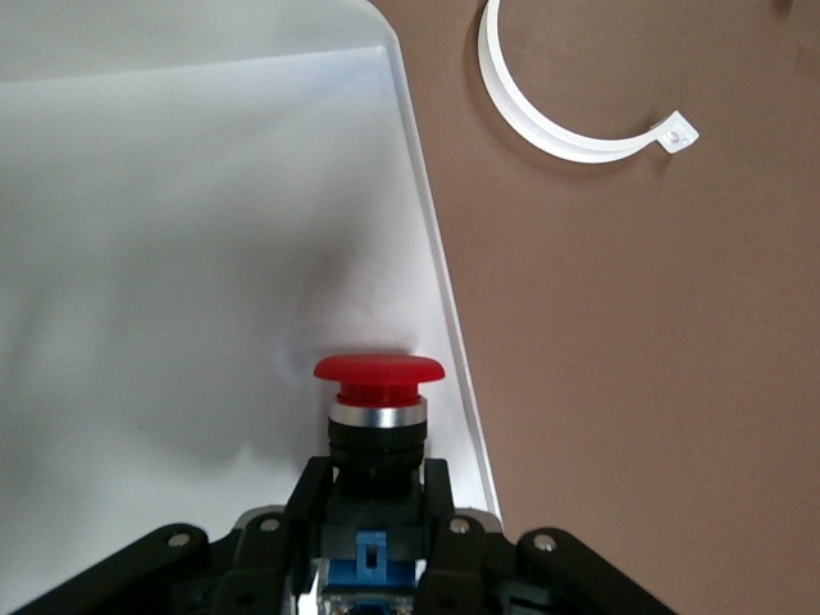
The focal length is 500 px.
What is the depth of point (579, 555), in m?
0.11
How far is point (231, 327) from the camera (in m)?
0.17
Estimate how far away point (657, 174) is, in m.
0.36
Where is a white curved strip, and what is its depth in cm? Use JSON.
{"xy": [673, 133], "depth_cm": 35.0}
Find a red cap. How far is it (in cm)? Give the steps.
Pixel: (377, 381)
Edges: (326, 380), (437, 380)
Size in the image = 437 - 326 = 111 px
Real size ≈ 3.2 cm
Depth = focal length * real size / size in the image = 500 * 3.2 / 111 = 14.4 cm
